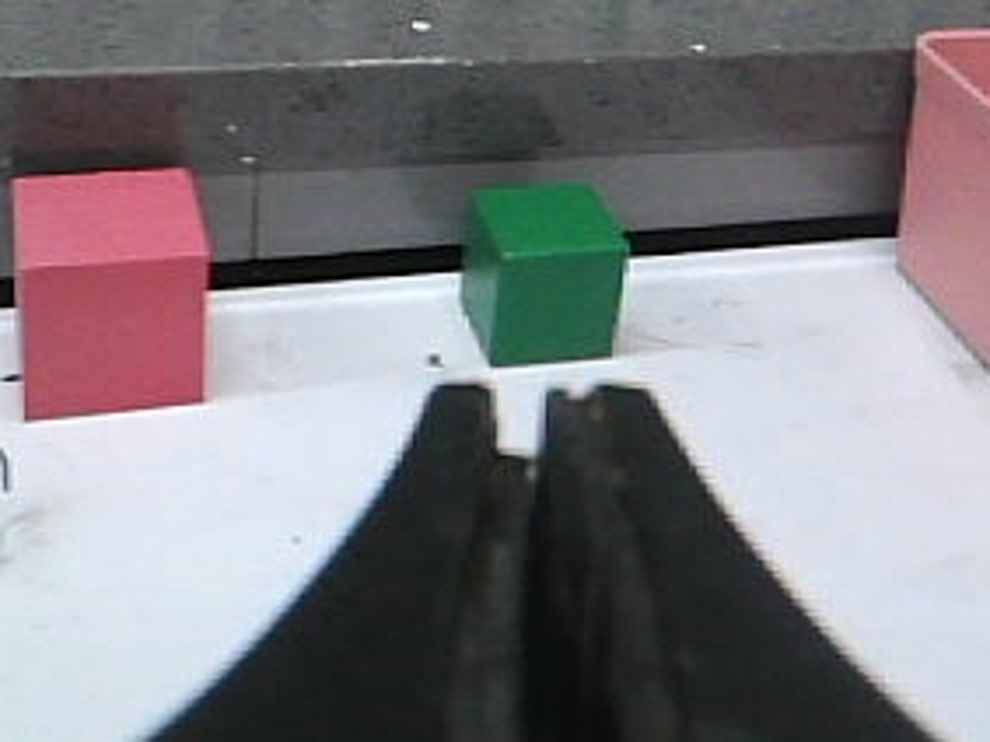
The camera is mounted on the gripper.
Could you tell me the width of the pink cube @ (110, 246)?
About 2.3 inches.
